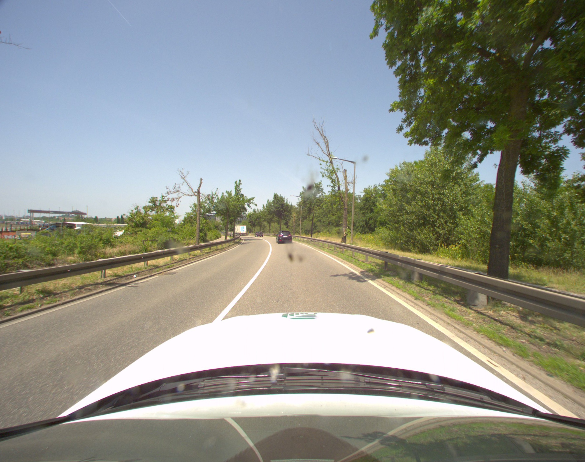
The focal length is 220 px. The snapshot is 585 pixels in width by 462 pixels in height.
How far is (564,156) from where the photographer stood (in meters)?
5.33

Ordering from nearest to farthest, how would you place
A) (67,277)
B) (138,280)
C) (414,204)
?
(67,277), (138,280), (414,204)

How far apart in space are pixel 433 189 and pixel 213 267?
13.5m

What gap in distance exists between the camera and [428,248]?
550 inches

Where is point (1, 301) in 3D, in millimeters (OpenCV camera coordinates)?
(-5851, 1413, 4336)

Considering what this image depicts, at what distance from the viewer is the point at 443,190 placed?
1385cm

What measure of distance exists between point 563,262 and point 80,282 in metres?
16.2

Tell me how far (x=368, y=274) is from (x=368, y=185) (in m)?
35.9

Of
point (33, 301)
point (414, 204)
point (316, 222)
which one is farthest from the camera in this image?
point (316, 222)

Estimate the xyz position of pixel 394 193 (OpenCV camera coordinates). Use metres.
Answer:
(7.48, -2.74, 16.72)

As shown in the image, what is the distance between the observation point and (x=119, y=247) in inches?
507

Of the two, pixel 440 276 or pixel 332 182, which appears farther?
pixel 332 182

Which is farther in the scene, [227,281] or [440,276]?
[227,281]

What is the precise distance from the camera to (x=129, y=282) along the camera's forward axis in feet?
22.5

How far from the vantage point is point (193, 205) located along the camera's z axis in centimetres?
3781

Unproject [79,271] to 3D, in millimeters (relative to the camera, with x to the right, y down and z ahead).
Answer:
(-5655, 1081, 5705)

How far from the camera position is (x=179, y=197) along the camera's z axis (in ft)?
52.4

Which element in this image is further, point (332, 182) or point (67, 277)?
point (332, 182)

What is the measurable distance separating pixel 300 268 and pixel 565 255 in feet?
33.7

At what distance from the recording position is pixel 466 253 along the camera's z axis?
471 inches

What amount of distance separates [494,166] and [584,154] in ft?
41.7

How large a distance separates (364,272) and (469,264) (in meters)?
6.83

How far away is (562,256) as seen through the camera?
790cm
